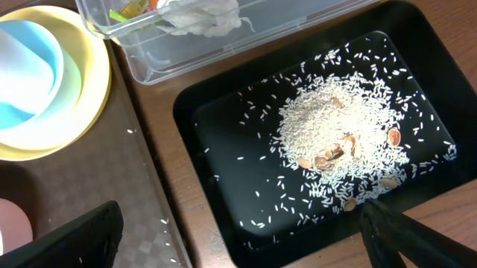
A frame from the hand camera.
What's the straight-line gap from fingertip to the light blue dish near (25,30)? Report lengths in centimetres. 30.9
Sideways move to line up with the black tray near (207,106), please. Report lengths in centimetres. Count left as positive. +3.4
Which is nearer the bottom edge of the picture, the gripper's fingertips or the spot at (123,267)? the spot at (123,267)
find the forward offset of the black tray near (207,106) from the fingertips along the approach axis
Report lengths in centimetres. 19.0
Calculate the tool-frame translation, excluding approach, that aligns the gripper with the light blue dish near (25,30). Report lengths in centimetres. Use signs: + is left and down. +22.4, -6.4
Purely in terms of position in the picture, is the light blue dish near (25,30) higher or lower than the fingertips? higher
